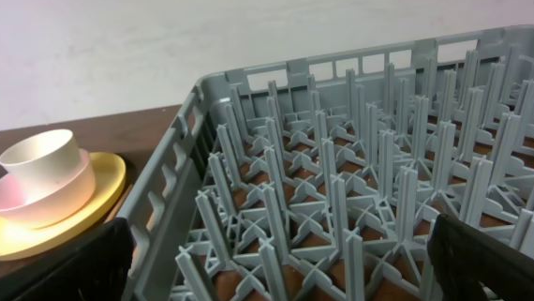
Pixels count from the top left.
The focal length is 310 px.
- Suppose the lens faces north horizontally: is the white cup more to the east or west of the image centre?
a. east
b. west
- b.
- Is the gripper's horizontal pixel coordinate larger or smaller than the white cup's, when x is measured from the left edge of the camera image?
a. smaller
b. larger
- b.
